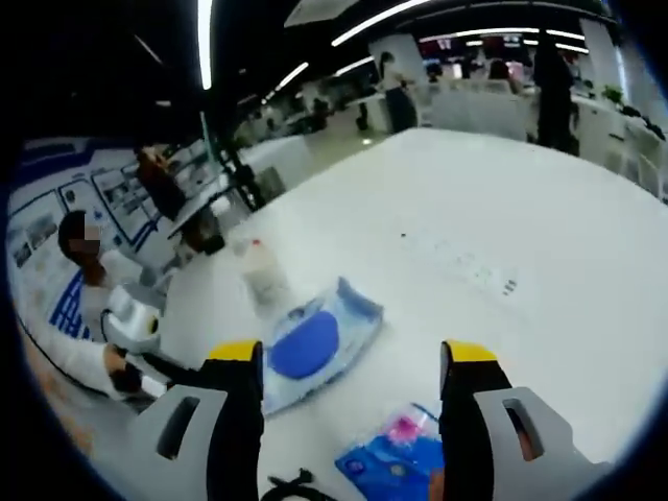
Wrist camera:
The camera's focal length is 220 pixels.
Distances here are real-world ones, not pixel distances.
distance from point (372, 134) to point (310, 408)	444 centimeters
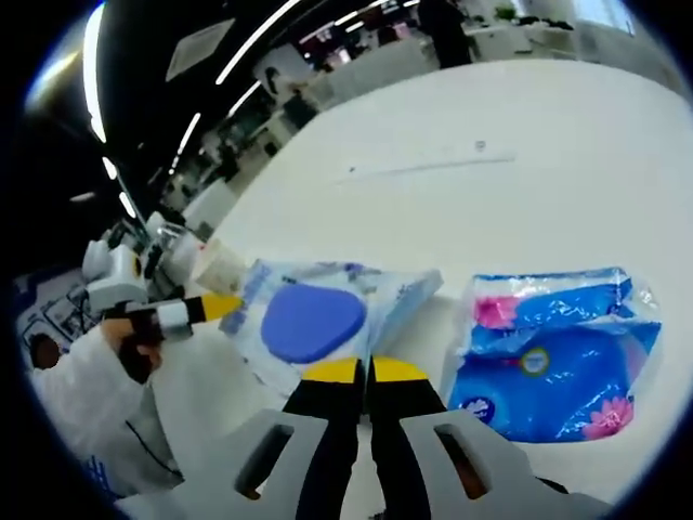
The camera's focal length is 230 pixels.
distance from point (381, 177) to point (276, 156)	62 centimeters
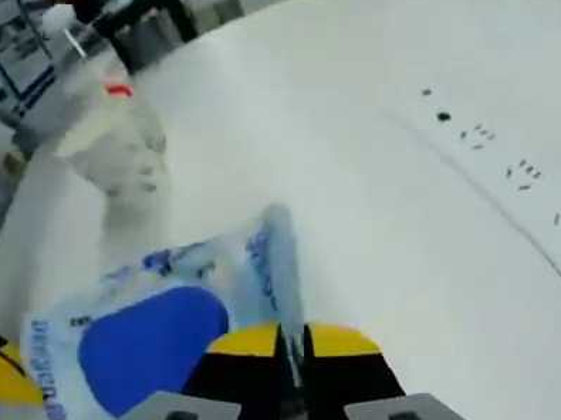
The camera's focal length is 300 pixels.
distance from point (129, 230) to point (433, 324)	22 centimeters
